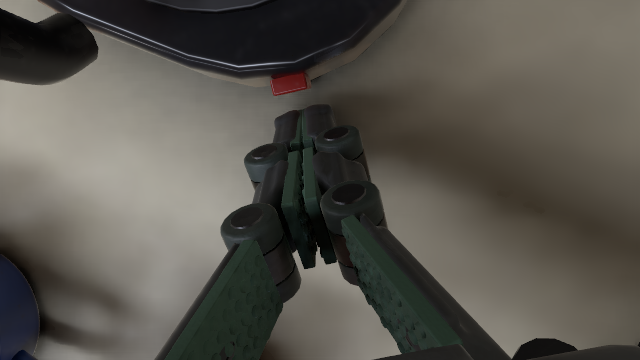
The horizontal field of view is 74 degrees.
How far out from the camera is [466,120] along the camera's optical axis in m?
0.188

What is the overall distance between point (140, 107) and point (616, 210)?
0.723ft

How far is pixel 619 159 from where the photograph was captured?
0.185 m

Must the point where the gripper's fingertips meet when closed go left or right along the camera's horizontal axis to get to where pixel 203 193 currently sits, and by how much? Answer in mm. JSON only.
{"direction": "left", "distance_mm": 51}

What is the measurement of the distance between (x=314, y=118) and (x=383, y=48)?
0.170 ft

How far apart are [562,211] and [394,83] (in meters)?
0.094

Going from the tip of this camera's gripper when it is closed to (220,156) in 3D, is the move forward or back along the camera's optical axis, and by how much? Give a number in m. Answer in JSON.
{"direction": "forward", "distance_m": 0.029}

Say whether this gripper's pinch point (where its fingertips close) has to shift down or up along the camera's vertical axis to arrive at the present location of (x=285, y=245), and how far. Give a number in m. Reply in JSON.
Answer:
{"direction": "down", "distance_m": 0.029}

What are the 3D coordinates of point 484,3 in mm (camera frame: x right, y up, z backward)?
(71, 76, -183)

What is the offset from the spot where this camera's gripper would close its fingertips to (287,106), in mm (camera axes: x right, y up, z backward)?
(-11, 22, -24)

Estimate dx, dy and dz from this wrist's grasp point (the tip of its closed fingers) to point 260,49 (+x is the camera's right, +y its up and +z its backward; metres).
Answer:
(-0.018, 0.037, 0.013)

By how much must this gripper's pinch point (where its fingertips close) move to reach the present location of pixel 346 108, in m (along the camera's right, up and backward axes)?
(0.016, 0.021, -0.022)

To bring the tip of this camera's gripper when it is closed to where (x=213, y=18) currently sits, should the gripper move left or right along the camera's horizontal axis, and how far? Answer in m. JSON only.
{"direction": "left", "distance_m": 0.035}

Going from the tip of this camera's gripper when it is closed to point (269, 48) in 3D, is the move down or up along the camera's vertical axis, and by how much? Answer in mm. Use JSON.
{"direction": "up", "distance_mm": 37}

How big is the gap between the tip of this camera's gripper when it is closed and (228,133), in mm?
49

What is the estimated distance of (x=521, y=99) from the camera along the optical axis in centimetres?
18.6

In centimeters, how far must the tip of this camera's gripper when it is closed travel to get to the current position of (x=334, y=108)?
3.3

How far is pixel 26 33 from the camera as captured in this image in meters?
0.103

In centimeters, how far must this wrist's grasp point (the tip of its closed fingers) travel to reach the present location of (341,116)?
3.2

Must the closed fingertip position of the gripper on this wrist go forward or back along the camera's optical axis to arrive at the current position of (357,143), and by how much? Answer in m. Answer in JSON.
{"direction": "back", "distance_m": 0.028}
